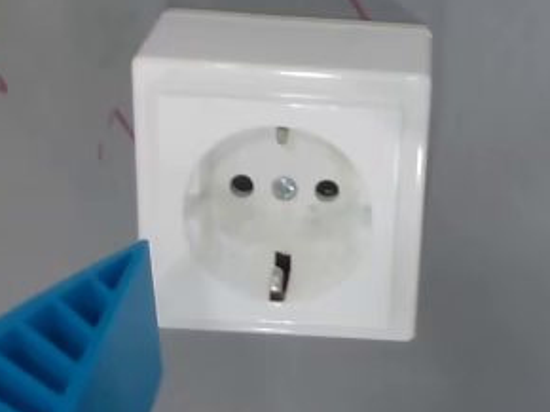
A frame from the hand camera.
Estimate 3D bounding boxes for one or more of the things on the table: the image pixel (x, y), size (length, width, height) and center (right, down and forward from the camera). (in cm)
white power socket: [281, 162], [6.1, 6.0, 5.0], [0.3, -1.0, 26.5] cm

